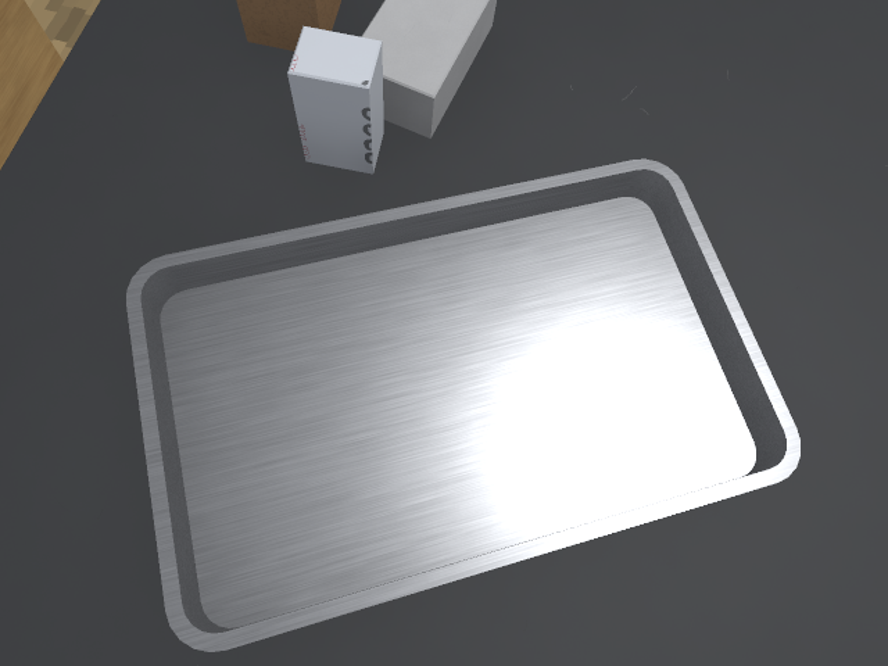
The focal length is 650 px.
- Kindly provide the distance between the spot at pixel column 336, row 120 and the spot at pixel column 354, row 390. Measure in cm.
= 11.3
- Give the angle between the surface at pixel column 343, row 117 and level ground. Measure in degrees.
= 90
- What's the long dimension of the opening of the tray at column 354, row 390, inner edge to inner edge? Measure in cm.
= 22.3
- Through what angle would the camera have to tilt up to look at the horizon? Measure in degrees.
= 69
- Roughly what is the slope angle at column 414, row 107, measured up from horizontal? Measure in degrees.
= 90
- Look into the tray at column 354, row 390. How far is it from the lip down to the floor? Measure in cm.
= 2.2
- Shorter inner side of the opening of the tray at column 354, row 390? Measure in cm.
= 13.4
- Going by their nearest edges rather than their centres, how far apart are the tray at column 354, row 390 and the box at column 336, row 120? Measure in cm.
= 3.6
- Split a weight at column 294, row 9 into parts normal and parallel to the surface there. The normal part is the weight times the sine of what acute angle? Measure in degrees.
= 0
